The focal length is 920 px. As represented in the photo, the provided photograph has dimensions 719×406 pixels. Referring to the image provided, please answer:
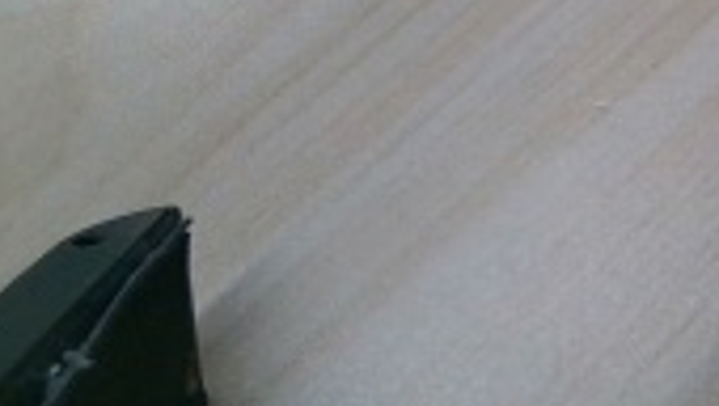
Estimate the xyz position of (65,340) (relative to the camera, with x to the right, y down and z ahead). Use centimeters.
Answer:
(-2.2, 1.1, 7.4)

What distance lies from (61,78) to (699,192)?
9.1 cm

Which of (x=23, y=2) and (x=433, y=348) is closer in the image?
(x=433, y=348)

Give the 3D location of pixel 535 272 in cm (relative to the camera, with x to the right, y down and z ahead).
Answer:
(2.3, 0.9, 11.6)

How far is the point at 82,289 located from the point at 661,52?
0.088 m

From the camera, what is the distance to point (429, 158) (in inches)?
4.92

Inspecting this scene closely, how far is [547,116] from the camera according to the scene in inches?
4.95

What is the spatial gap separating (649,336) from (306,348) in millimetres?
42

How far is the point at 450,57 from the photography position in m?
0.132

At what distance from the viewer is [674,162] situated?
0.121m

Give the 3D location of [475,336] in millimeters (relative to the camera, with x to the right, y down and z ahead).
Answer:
(15, 17, 113)

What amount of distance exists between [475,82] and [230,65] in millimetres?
35

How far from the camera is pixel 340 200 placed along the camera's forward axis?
0.123m

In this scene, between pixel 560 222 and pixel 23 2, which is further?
pixel 23 2

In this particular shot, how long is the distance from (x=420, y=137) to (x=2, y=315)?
6.5cm

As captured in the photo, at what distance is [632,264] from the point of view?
11.5cm

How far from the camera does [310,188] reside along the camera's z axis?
4.91 inches

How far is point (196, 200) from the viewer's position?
125 mm

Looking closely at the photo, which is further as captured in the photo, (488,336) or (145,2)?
(145,2)

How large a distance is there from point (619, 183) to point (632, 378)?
1.05 inches

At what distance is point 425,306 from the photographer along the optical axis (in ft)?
0.380
